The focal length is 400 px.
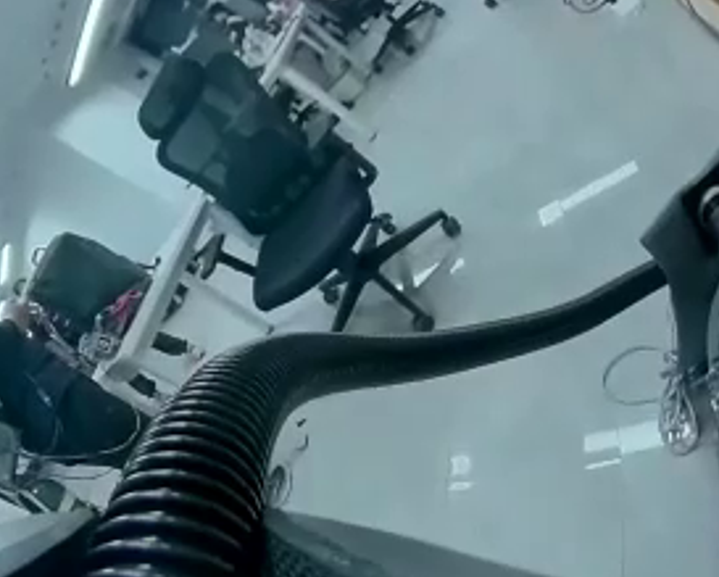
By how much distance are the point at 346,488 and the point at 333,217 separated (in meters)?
0.815

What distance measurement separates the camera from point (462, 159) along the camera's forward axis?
171.7 centimetres

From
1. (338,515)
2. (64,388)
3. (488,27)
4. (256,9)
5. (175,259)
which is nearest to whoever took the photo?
(64,388)

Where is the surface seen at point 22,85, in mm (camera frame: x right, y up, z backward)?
(-3217, 2297, -2913)

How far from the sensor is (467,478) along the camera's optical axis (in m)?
0.954

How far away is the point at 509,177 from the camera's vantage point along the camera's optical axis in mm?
1450

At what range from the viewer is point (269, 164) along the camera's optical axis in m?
1.448

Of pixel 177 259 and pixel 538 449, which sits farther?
pixel 177 259

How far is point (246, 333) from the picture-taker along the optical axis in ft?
7.829

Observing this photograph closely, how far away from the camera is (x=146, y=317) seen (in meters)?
1.123

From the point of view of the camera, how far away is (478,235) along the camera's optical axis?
1.419 meters

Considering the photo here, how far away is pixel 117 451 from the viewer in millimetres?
897

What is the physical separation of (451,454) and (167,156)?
1.441 metres

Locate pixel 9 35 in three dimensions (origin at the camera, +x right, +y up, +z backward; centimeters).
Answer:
(-272.3, 238.3, -225.9)

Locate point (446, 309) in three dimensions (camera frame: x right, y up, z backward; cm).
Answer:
(27.4, -6.4, -134.0)

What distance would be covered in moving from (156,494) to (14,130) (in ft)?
16.835

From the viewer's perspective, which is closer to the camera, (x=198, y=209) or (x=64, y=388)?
(x=64, y=388)

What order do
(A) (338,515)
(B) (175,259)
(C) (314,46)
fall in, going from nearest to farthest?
(A) (338,515) → (B) (175,259) → (C) (314,46)

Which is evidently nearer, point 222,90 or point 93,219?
point 222,90

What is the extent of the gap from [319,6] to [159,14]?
314.9 centimetres

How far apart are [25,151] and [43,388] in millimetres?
4230

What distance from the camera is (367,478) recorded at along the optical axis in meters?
1.150

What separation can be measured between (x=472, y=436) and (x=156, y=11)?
5.836 meters
